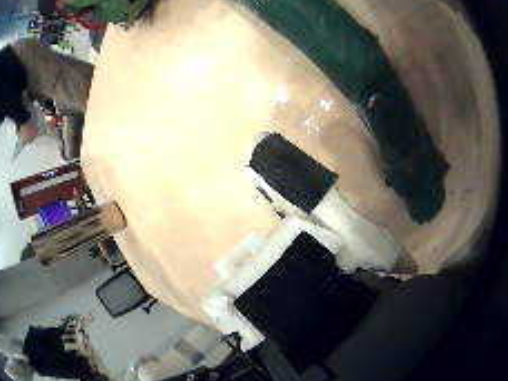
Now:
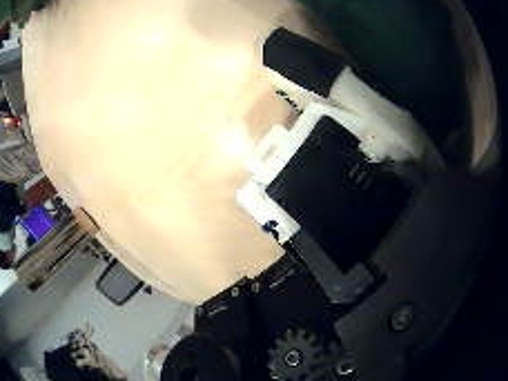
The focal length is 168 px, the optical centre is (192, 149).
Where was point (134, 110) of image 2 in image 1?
[204, 105]
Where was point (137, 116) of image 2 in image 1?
[205, 110]
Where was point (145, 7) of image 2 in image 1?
[224, 42]
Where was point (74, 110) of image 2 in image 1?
[146, 106]
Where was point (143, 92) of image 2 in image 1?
[214, 93]
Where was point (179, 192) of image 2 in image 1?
[225, 170]
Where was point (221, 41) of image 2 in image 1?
[267, 66]
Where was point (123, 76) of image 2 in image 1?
[201, 83]
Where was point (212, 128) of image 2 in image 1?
[258, 117]
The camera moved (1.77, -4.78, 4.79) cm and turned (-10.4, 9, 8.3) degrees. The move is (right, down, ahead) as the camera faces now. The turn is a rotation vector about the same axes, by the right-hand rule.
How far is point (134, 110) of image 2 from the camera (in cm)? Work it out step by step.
Match in image 1: (204, 105)
Lens distortion: small
Without the rotation = (204, 105) rotated by (10.4, -9, -8.3) degrees = (168, 71)
Parallax in y = 71 - 110 = -39 px
Pixels from centre = 71 - 149 = -78 px
Depth = (focal length · move down - pixels from centre · move ahead) / parallax = (168 · (-4.78) - (-78) · 4.79) / (-39) = (-803.04 - (-373.62)) / (-39) = -429.42 / (-39) = 11.0 cm
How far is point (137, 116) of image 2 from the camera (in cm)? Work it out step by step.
Match in image 1: (205, 110)
Lens distortion: small
Without the rotation = (205, 110) rotated by (10.4, -9, -8.3) degrees = (170, 76)
Parallax in y = 76 - 116 = -40 px
Pixels from centre = 76 - 149 = -73 px
Depth = (focal length · move down - pixels from centre · move ahead) / parallax = (168 · (-4.78) - (-73) · 4.79) / (-40) = (-803.04 - (-349.67)) / (-40) = -453.37 / (-40) = 11.3 cm
